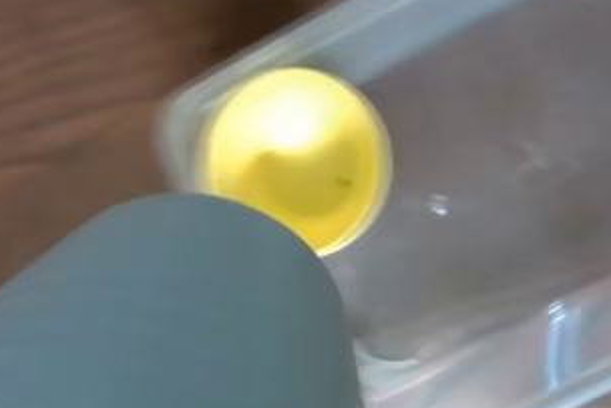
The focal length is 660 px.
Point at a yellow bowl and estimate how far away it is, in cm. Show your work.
Position in the image: (296, 157)
Endpoints: (221, 106), (384, 197)
Size in pixels = sqrt((384 - 221)**2 + (197 - 106)**2) = 187 px
Actual size ~ 7.7 cm
Distance = focal length * actual size / size in pixels = 660 * 7.7 / 187 = 27.2 cm
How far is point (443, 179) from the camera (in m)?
0.356
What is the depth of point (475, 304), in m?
0.361
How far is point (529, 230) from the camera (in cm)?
35.8
